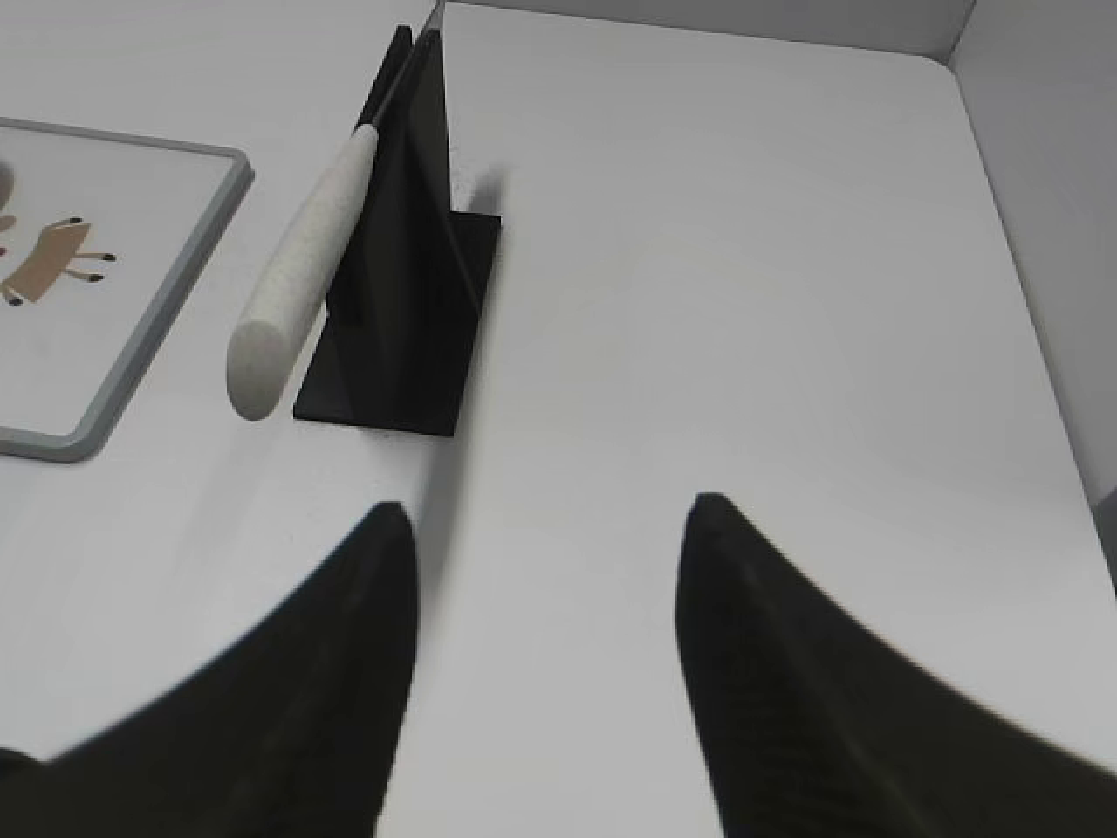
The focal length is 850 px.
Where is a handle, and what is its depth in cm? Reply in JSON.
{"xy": [281, 309], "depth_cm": 26.3}
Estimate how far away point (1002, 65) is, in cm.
56.4
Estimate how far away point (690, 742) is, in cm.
33.8
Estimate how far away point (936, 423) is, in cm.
43.8
